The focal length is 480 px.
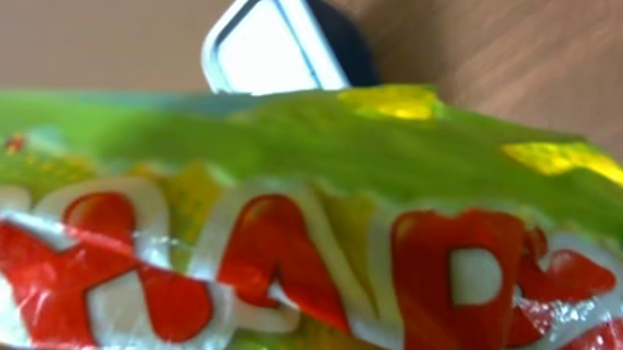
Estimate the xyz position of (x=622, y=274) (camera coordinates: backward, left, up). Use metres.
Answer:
(-0.061, -0.043, -0.014)

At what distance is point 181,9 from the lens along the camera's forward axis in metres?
0.383

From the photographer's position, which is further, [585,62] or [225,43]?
[225,43]

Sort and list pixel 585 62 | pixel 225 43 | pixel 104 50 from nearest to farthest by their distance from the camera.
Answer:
1. pixel 585 62
2. pixel 225 43
3. pixel 104 50

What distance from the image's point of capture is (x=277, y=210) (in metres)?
0.057

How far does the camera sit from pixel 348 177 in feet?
0.207

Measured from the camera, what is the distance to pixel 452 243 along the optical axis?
59mm

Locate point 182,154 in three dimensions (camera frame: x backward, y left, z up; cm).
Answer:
(-6.4, 1.7, 0.3)

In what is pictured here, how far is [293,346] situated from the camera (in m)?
0.056

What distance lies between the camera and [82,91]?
44.5 centimetres

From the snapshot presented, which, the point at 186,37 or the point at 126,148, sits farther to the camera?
the point at 186,37

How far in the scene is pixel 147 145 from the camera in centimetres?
6.5

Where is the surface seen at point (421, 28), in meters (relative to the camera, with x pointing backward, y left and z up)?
(-0.305, -0.072, 0.095)

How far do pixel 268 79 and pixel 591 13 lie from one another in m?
0.179

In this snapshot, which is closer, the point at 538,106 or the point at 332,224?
the point at 332,224

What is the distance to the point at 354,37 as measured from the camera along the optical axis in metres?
0.321

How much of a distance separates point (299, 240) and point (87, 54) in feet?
1.343

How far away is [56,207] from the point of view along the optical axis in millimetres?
56

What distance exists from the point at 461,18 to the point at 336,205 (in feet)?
0.856

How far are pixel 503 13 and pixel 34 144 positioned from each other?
26.1 cm

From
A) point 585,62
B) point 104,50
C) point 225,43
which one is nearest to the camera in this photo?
point 585,62
